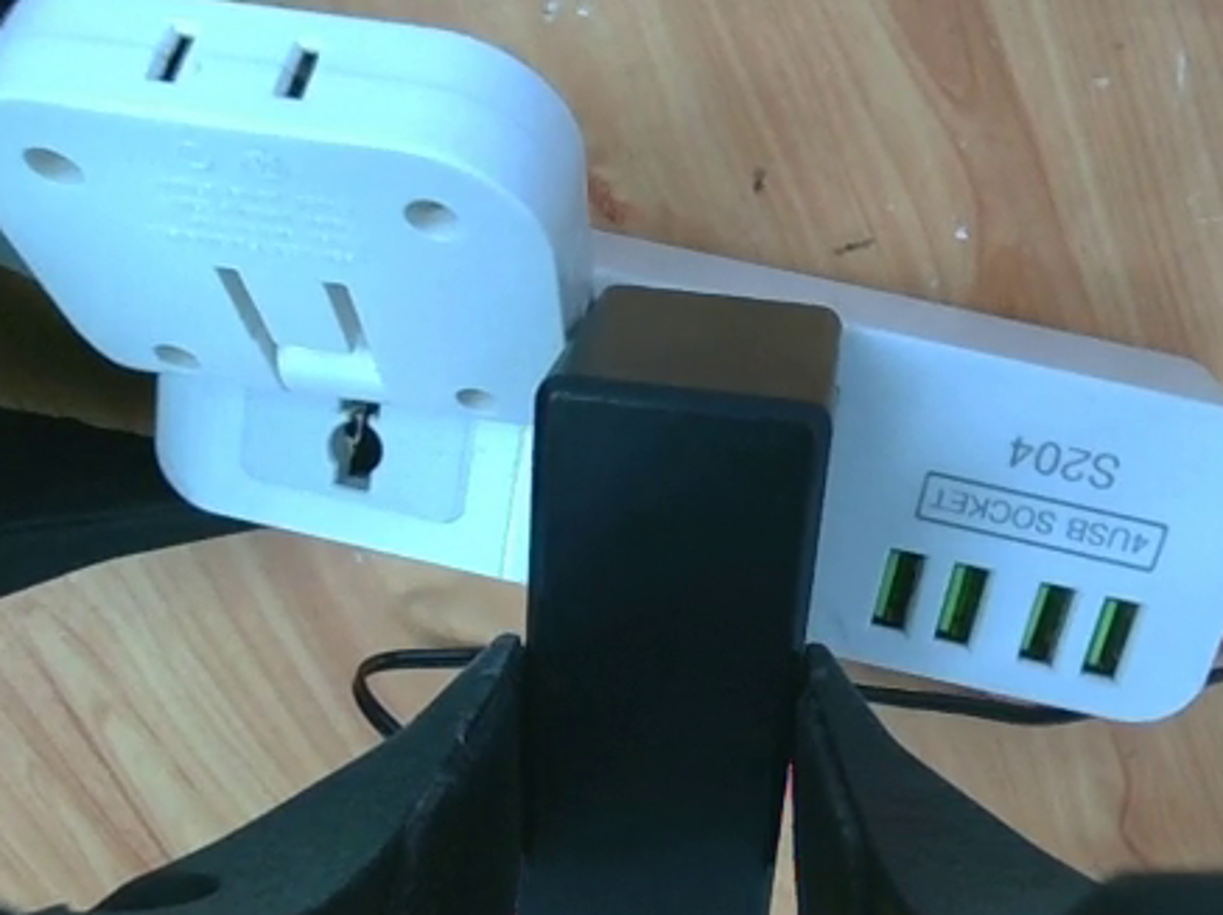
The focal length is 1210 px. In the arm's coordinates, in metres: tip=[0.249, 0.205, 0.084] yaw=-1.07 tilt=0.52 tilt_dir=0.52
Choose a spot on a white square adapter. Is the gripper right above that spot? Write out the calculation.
White square adapter: pixel (281, 186)
Where the gripper would land: (663, 666)
Error right in the image ≈ -0.039 m
Error up in the image ≈ 0.059 m
Image right, in the arm's axes = (cos(yaw), sin(yaw)) = (cos(-1.07), sin(-1.07)) = (0.480, -0.877)
Image up, in the arm's axes = (-sin(yaw), cos(yaw)) = (0.877, 0.480)
Move = error right × image right + error up × image up = -0.039 × (0.480, -0.877) + 0.059 × (0.877, 0.480) = (0.033, 0.063) m
Target = tip + move = (0.249, 0.205) + (0.033, 0.063) = (0.282, 0.268) m
Distance to move = √(0.033² + 0.063²) = 0.071 m
Lined up (within 0.02 m)? 0.071 ≥ 0.02, so no
